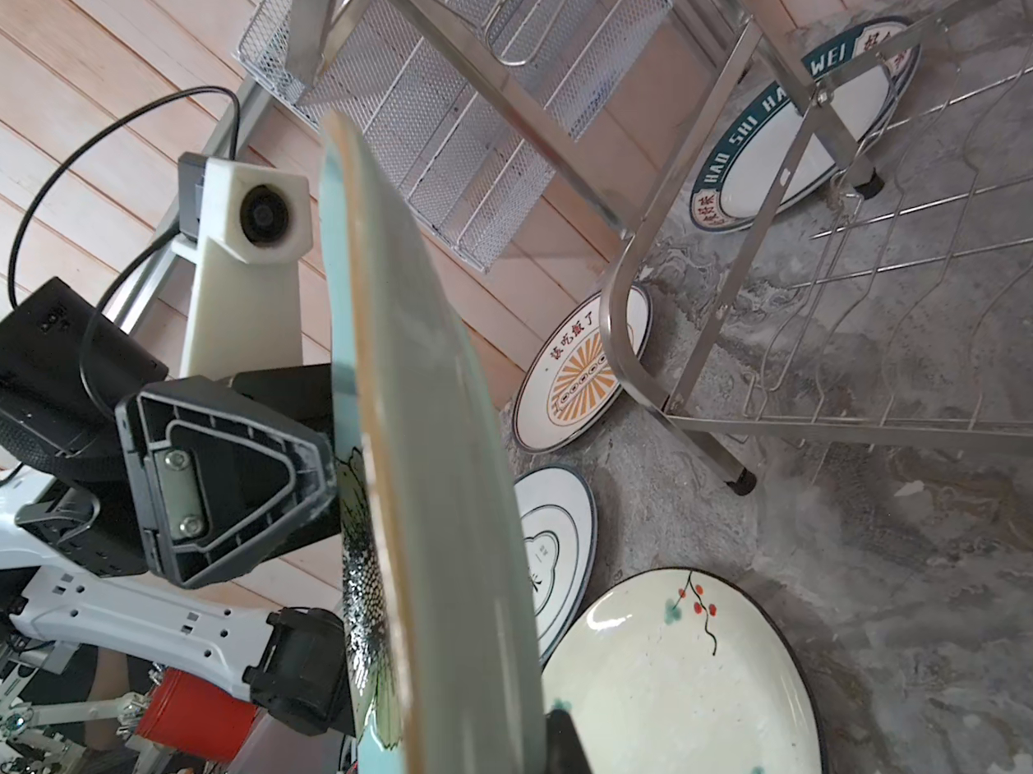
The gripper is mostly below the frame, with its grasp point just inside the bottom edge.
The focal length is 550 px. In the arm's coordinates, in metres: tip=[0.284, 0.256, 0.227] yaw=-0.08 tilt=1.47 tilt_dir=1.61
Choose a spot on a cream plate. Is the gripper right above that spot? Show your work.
Cream plate: pixel (553, 495)
Going straight down, the gripper lands: below the picture
Gap right in the picture ≈ -0.159 m
Gap up in the picture ≈ 0.343 m
Picture right, in the arm's axes = (cos(yaw), sin(yaw)) = (cos(-0.08), sin(-0.08)) = (0.997, -0.080)
Picture up, in the arm's axes = (-sin(yaw), cos(yaw)) = (0.080, 0.997)
Move = gap right * picture right + gap up * picture up = -0.159 * (0.997, -0.080) + 0.343 * (0.080, 0.997) = (-0.131, 0.355) m
Goal = tip + move = (0.284, 0.256) + (-0.131, 0.355) = (0.153, 0.611) m
Length of the move = sqrt((-0.131)^2 + 0.355^2) = 0.378 m
Lined up (within 0.02 m)? 0.378 >= 0.02, so no
